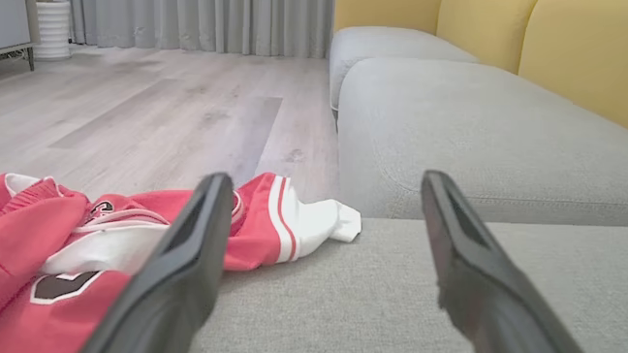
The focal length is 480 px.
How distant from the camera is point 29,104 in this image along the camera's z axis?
2.057 meters

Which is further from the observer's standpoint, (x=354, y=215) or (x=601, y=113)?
(x=601, y=113)

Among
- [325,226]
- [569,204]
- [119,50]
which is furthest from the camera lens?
[119,50]

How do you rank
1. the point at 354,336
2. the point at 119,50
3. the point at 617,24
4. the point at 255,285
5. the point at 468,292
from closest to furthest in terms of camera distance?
the point at 468,292, the point at 354,336, the point at 255,285, the point at 617,24, the point at 119,50

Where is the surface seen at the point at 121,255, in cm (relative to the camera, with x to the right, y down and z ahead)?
(-10.8, 4.4, 27.2)

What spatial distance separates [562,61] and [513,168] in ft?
2.733

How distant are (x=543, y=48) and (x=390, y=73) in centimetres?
55.4

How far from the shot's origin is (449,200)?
9.4 cm

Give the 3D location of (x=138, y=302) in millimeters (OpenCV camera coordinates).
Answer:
(-27, 19, 73)

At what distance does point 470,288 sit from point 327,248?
321mm

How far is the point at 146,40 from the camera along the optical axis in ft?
11.944

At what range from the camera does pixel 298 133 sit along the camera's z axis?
1903 millimetres

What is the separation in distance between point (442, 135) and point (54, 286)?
2.082ft

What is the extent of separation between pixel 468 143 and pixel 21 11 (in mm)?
2668

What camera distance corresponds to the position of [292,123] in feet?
6.566

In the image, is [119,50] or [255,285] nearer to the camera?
[255,285]

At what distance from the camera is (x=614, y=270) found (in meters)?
0.379

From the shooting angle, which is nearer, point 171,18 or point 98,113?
point 98,113

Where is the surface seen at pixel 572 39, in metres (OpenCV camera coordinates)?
(0.716, -0.380, 1.268)

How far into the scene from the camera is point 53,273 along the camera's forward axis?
0.281 meters

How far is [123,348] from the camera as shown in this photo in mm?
67

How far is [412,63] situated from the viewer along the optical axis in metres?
1.401

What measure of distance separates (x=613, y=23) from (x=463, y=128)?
60.7 centimetres
